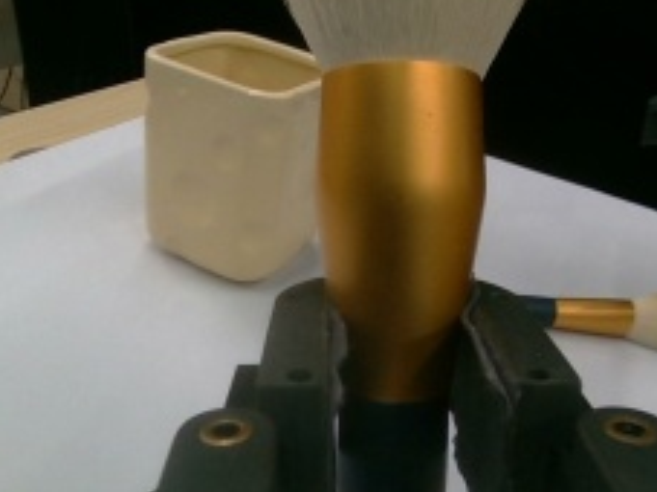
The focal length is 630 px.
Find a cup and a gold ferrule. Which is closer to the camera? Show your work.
Cup: at (232, 111), depth ≈ 28.3 cm
Gold ferrule: at (403, 157), depth ≈ 7.6 cm
Depths: 7.6 < 28.3
Closer: gold ferrule
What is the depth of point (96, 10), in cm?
116.9
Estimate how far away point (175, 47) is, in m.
0.31
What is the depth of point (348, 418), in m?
0.09
